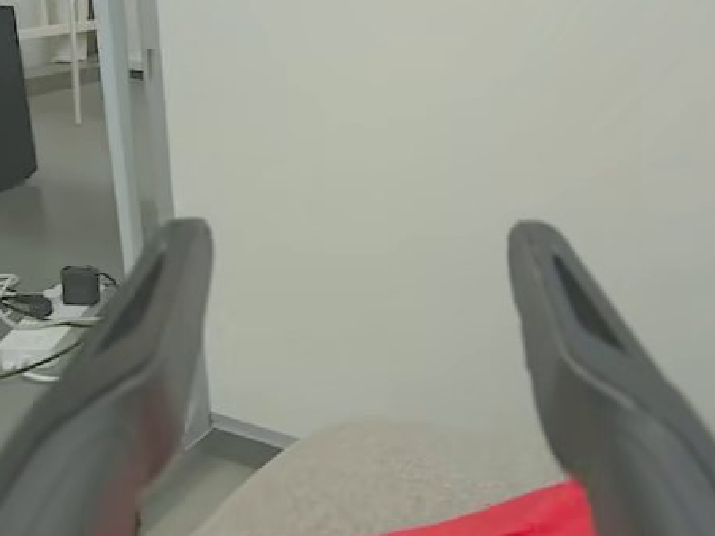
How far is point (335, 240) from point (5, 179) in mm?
1530

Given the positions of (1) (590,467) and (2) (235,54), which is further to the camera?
(2) (235,54)

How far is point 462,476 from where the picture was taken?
40.8cm

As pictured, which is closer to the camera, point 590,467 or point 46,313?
point 590,467

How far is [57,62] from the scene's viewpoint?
321.3cm

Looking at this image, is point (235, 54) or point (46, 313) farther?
point (46, 313)

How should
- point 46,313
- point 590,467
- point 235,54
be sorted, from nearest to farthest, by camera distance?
point 590,467, point 235,54, point 46,313

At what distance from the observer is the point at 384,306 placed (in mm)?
787

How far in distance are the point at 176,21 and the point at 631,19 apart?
45.1cm

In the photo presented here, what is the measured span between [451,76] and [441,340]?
26.0 cm

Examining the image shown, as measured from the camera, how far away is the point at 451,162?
0.693m

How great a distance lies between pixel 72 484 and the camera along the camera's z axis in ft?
0.231

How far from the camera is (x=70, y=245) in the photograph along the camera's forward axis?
166.9 cm

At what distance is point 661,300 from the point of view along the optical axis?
64.8 centimetres

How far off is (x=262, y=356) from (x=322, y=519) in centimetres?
52.1

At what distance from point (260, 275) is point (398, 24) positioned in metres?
0.321

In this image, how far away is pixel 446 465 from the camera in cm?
41.9

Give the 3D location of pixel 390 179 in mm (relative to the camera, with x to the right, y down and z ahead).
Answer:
(33, -83, 730)

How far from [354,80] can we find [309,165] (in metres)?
0.103

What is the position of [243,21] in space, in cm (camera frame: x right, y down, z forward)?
(-11.0, -24.0, 74.3)

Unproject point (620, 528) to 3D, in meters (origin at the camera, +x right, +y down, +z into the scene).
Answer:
(0.024, 0.024, 0.072)

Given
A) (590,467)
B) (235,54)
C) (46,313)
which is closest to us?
(590,467)

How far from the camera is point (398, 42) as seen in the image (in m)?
0.674
